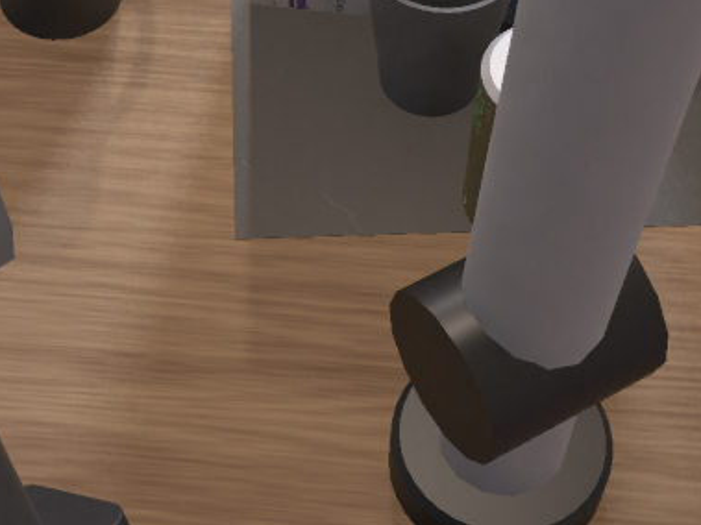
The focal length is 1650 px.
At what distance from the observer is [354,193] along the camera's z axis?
0.928 metres

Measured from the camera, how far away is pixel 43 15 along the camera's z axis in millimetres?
962

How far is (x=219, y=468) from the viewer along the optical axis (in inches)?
32.98

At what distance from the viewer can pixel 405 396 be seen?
0.824 m

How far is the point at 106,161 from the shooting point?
0.935 metres

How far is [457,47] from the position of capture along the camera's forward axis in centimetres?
89.1
